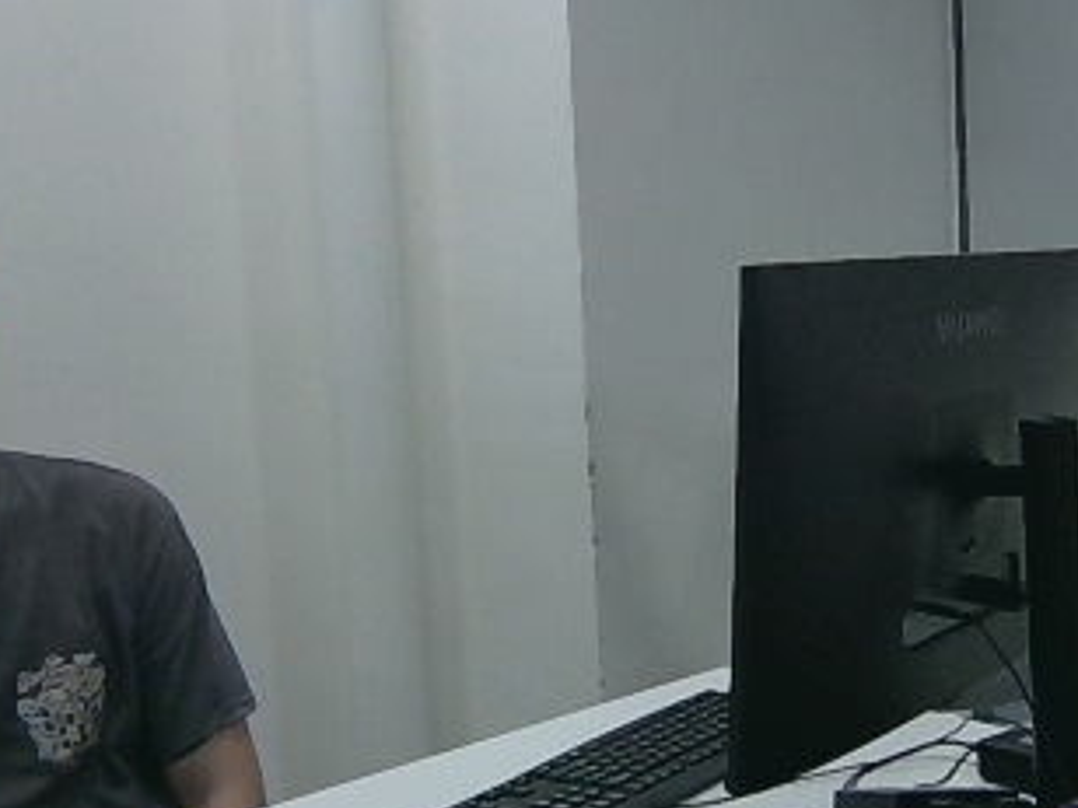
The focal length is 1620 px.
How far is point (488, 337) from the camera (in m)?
2.383
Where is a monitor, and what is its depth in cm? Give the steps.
Location: (911, 390)
Edges: (908, 257), (908, 718)
Size in pixels = 718 − 257 = 461 px
Real size ≈ 31.9 cm
Depth = focal length × real size / size in pixels = 1620 × 31.9 / 461 = 112.1 cm
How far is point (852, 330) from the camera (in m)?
1.012
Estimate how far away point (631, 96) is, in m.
2.323
